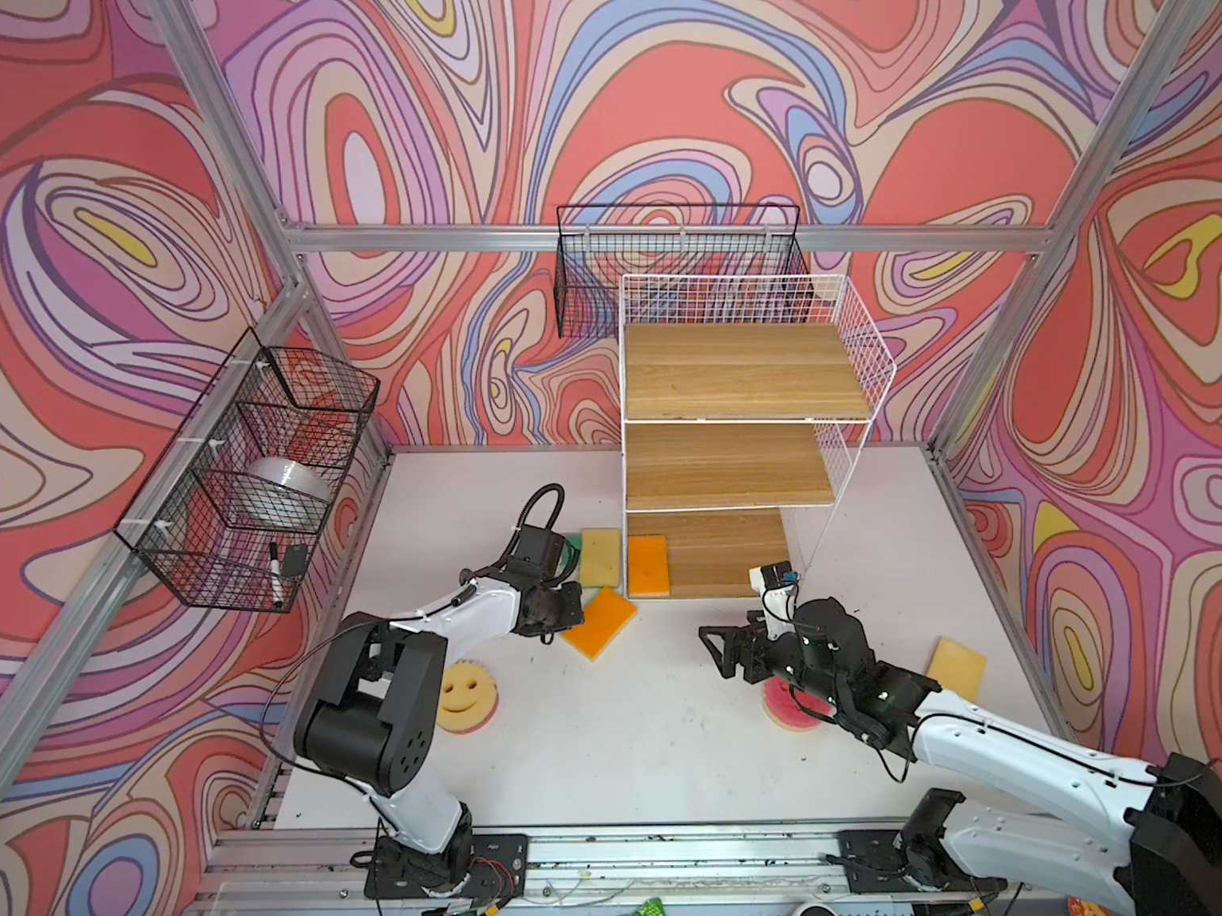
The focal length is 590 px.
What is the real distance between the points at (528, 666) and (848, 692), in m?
0.503
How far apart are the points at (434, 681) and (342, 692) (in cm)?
7.1
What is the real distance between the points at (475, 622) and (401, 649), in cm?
11.3
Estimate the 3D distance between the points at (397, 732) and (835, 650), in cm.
42.4
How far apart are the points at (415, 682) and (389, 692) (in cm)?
3.7
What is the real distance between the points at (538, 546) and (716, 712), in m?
0.375
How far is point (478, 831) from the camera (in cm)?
83.0
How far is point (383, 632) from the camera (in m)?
0.511
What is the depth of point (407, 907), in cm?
71.5
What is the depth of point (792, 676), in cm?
69.2
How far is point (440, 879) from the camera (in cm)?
67.3
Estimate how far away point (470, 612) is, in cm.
58.1
